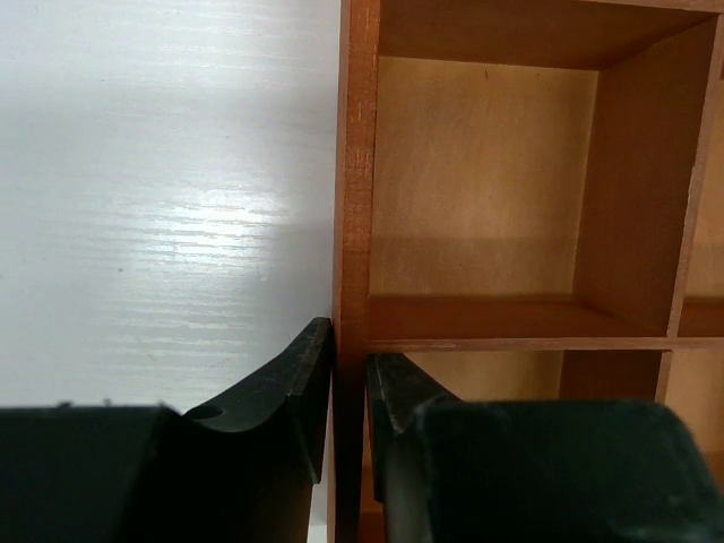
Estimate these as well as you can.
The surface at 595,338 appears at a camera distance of 13.8 cm.
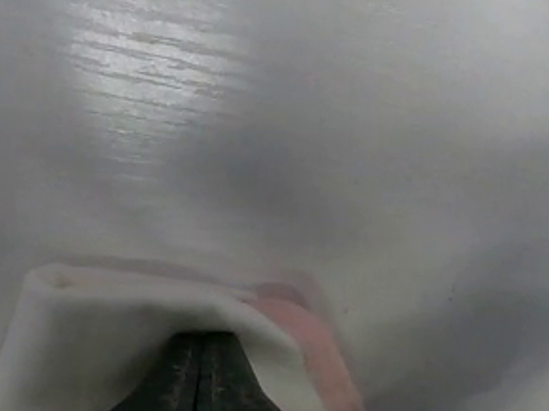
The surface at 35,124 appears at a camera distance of 10.8 cm.
